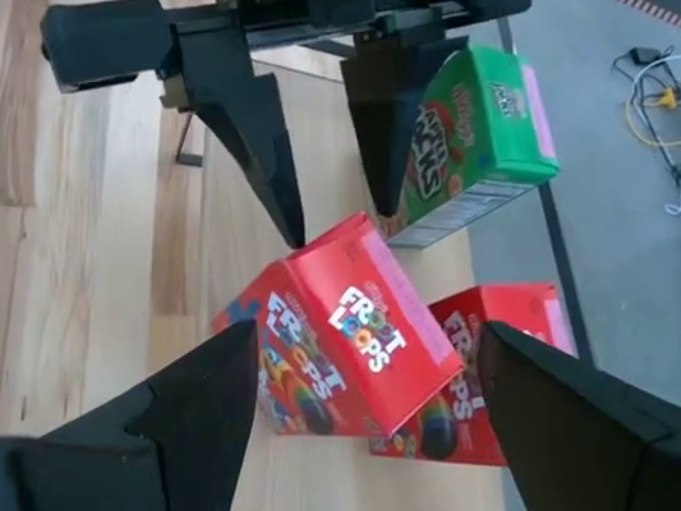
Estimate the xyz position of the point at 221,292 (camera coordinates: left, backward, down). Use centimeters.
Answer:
(6.8, -27.7, 2.1)

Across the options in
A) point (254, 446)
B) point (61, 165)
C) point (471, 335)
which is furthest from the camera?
point (61, 165)

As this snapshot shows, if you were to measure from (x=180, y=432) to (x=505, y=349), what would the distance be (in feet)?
0.195

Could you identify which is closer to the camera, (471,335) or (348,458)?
(471,335)

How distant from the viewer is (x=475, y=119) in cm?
24.2

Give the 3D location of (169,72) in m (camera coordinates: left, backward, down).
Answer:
(0.057, -0.162, -0.061)

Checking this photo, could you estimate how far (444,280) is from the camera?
0.350 metres

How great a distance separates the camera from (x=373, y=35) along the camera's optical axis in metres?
0.203

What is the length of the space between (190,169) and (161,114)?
60 millimetres

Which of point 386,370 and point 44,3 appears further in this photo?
point 44,3

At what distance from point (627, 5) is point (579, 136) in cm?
125.1

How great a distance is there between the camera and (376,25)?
194 mm

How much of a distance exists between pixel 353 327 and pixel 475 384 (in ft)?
0.237

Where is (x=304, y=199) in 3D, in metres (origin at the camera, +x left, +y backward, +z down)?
(0.024, -0.321, -0.036)

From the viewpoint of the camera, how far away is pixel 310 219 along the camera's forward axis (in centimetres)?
31.9

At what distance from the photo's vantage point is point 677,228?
243.4 cm

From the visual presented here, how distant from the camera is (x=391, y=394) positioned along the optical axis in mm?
158

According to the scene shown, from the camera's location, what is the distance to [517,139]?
9.52 inches

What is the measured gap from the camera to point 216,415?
0.243 feet

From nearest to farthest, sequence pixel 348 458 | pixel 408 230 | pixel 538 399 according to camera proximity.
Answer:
pixel 538 399
pixel 348 458
pixel 408 230

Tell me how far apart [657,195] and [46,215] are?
274.8 centimetres

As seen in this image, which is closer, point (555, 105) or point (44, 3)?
point (44, 3)

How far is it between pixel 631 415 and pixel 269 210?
0.153 metres
